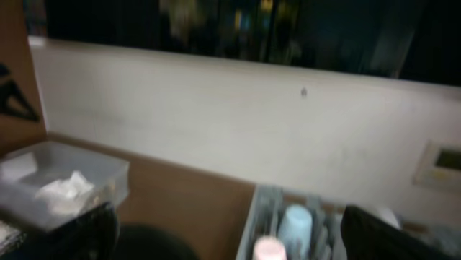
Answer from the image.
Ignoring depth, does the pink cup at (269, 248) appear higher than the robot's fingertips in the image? No.
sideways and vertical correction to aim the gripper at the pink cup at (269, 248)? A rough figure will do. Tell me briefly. 7 cm to the right and 30 cm down, then it's aligned.
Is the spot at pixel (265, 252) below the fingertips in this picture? Yes.
